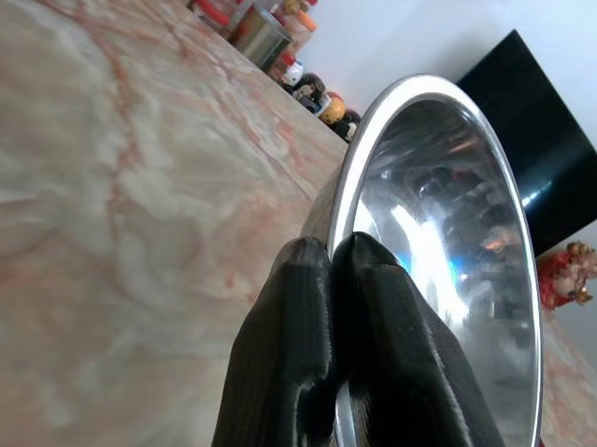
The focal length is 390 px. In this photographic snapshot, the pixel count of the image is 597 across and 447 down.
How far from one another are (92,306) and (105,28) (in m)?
0.361

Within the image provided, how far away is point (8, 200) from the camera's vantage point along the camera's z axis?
0.224 m

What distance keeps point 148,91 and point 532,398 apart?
42.2cm

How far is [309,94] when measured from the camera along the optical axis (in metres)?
1.316

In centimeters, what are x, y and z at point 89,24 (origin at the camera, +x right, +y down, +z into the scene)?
(-22.6, -21.5, 41.9)

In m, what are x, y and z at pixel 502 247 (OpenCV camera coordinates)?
(0.115, 0.013, 0.217)

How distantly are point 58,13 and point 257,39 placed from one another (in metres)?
0.753

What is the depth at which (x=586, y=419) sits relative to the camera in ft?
2.698

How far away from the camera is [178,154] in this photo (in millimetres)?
377

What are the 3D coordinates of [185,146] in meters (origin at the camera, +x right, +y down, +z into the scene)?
(-0.114, -0.077, 0.393)

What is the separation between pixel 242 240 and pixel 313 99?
1.062 metres

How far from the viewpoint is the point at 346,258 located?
91mm

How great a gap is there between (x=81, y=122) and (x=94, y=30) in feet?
0.571

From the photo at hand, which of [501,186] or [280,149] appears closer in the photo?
[501,186]

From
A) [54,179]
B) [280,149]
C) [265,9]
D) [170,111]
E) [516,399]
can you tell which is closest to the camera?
[516,399]

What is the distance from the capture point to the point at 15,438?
16.0cm

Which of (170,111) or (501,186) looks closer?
(501,186)

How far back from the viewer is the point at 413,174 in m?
0.192

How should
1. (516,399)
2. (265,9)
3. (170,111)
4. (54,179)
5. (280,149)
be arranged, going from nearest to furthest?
(516,399) → (54,179) → (170,111) → (280,149) → (265,9)

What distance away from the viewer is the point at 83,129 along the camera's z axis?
0.307 meters

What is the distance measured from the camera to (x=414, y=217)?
20.3 centimetres

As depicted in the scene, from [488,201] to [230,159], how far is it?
0.302m

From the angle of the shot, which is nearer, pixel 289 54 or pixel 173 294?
pixel 173 294
